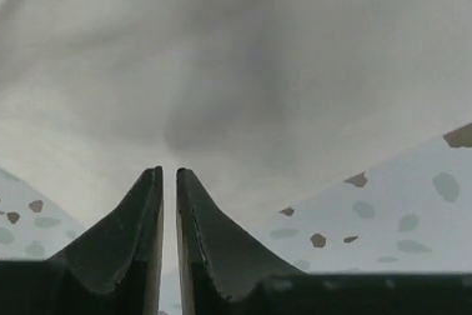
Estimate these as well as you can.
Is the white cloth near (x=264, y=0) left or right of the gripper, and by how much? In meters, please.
Roughly 0.025 m to the right for the white cloth near (x=264, y=0).
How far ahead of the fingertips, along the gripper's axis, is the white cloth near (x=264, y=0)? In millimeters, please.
21 mm along the approach axis.
